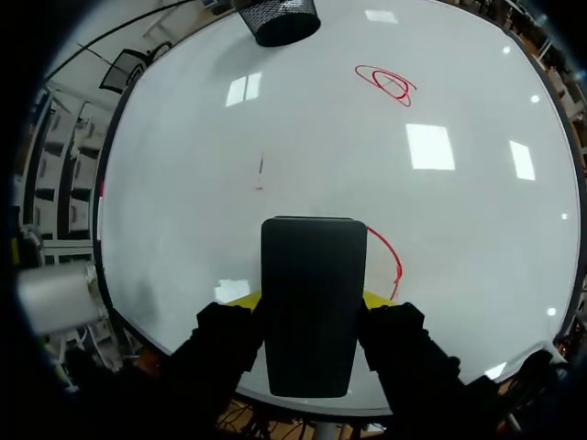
Could you check which is nearer to the camera, the point at (382, 296) or the faint short red stroke near (259, 188)?
A: the faint short red stroke near (259, 188) B: the point at (382, 296)
B
Could you check which is nearer to the camera, the point at (369, 212) or the point at (242, 243)?
A: the point at (242, 243) B: the point at (369, 212)
B
Could you check which is nearer to the camera, the point at (314, 226) or the point at (171, 227)?
A: the point at (171, 227) B: the point at (314, 226)
B
Report the point-to-point distance between the faint short red stroke near (259, 188) and the point at (314, 226).
A: 7 cm B: 4 cm C: 12 cm
A
